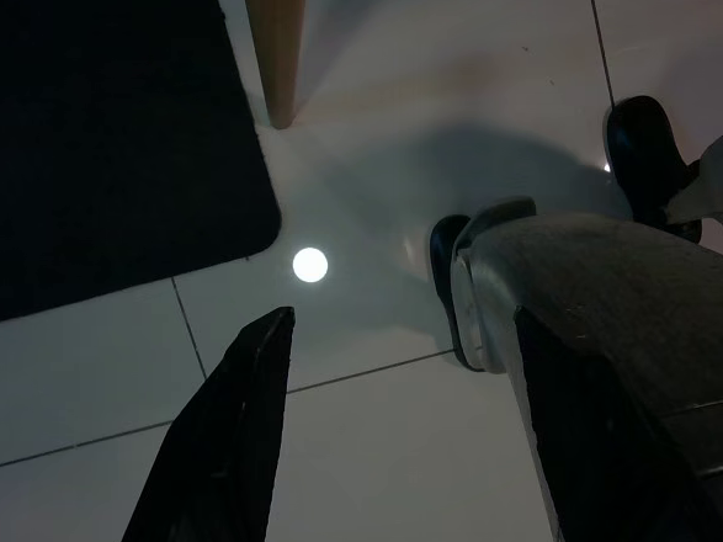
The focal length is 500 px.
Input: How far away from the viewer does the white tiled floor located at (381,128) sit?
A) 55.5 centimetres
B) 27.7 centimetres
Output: A
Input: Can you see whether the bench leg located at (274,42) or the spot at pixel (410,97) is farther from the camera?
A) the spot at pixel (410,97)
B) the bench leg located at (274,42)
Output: A
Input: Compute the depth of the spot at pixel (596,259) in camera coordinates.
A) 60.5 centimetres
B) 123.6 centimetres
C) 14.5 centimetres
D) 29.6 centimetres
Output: C
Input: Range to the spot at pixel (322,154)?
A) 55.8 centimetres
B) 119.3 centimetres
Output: A
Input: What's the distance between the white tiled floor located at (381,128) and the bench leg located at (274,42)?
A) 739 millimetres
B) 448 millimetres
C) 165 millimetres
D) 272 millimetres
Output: D
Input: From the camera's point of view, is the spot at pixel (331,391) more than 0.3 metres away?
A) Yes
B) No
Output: A
